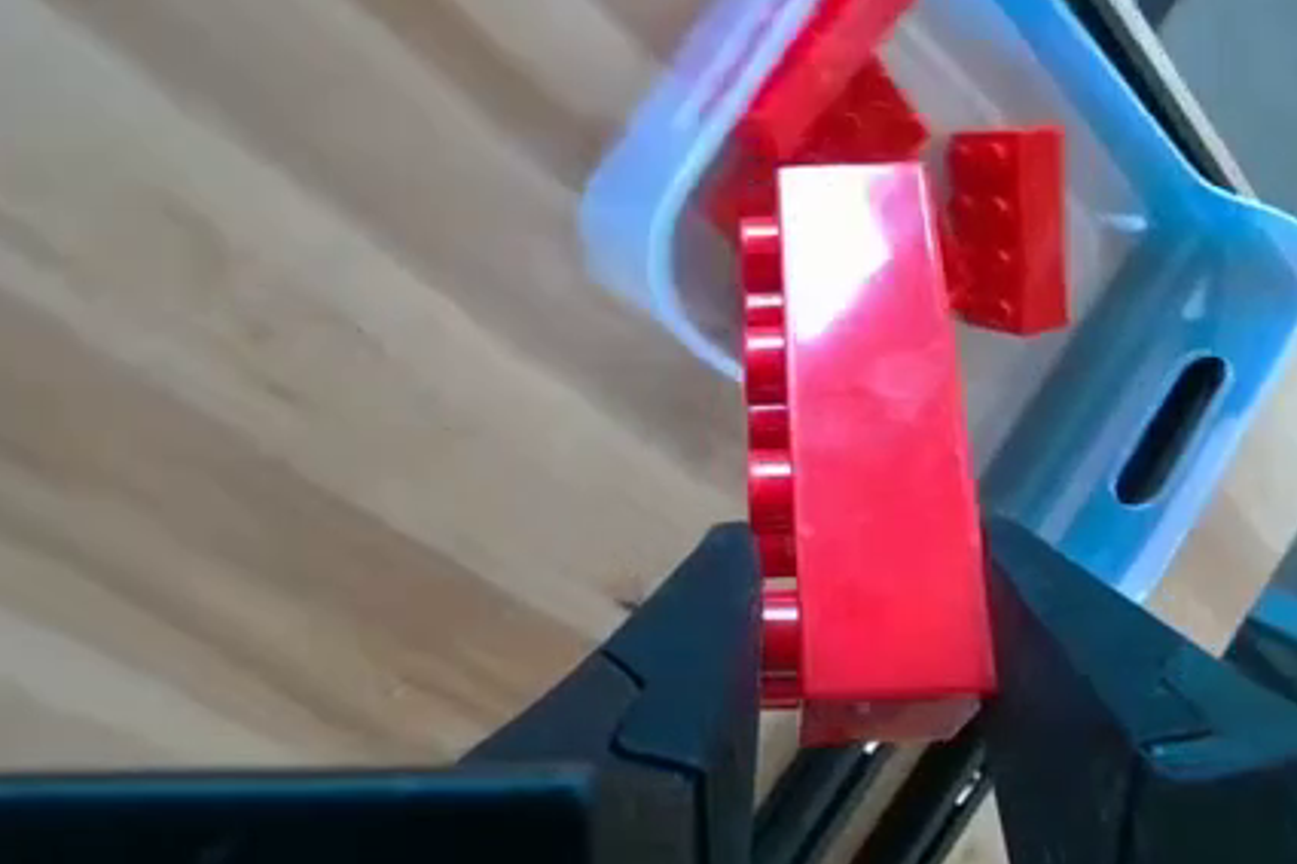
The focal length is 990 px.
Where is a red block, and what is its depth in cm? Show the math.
Position in the image: (1002, 163)
Edge pixels: (1002, 133), (1010, 331)
Span in pixels = √((1010 − 1002)² + (331 − 133)²) = 198 px
Actual span ≈ 6.1 cm
Distance from the camera = focal length × actual span / span in pixels = 990 × 6.1 / 198 = 30.5 cm
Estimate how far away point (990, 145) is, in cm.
30.1
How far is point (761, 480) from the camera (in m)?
0.103
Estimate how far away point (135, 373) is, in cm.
23.4
